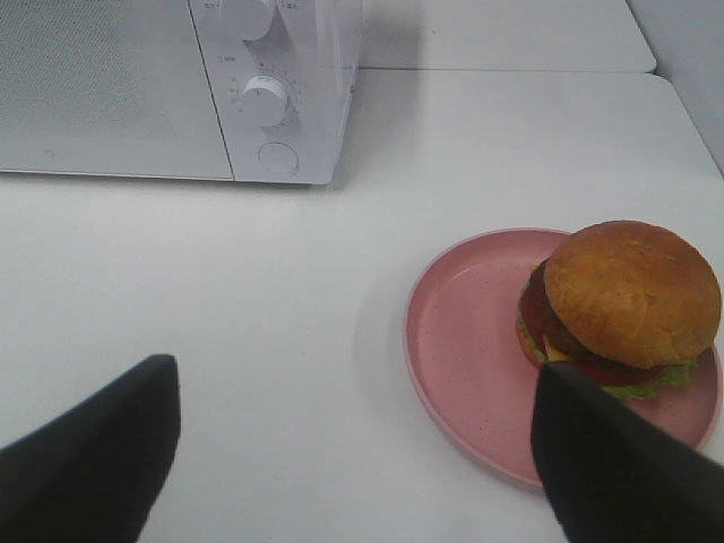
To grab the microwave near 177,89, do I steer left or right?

Left

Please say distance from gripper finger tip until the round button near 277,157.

41.4 cm

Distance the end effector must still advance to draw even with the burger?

19.9 cm

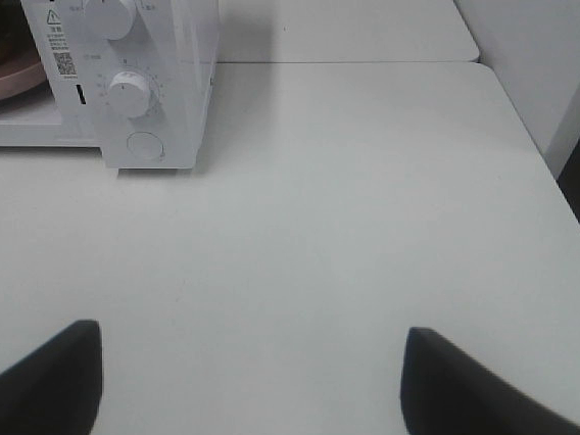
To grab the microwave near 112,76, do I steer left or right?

Left

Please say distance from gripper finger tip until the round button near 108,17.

36.1 cm

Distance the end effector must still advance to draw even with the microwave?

37.0 cm

